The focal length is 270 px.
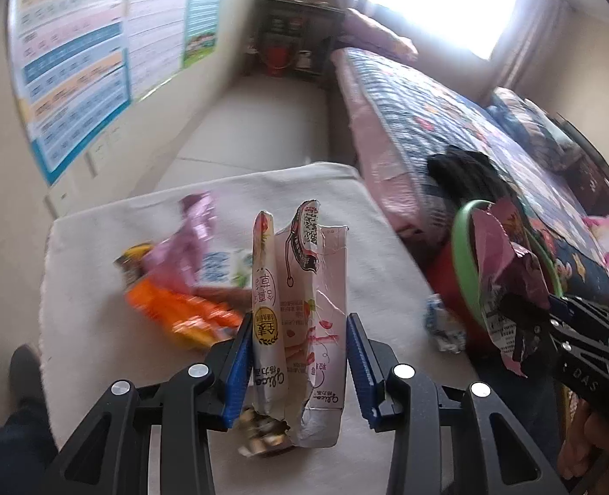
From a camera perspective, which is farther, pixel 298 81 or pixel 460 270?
pixel 298 81

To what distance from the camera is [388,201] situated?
0.478m

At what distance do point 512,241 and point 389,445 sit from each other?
24.6cm

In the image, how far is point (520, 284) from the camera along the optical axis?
13.6cm

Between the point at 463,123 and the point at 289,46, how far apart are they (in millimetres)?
1631

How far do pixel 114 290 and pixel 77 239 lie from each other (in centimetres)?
11.5

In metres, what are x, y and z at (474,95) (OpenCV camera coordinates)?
(1.759, -1.598, 2.008)

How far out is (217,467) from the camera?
180 mm

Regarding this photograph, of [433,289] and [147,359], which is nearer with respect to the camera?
[147,359]

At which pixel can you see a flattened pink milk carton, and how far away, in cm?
(301,294), 10.8 cm

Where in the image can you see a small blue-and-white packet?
[442,324]

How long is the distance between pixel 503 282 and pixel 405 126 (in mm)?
592

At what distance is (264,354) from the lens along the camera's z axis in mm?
99

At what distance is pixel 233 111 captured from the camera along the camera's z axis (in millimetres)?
1399

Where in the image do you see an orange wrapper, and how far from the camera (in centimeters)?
[176, 307], 20.3 centimeters

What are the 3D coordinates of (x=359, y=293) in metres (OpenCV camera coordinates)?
(0.072, 0.060, 0.337)

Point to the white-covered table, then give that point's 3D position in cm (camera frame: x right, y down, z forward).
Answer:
(85,242), at (-30.3, -1.0, 27.7)

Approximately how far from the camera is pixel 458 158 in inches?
18.21

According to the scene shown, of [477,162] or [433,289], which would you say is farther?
[477,162]

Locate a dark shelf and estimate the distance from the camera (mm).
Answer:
(293, 39), 1734 mm

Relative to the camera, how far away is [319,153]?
1.308 meters

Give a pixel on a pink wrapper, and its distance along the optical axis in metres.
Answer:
(189, 242), 0.248 metres

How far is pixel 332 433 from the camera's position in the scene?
0.088 metres
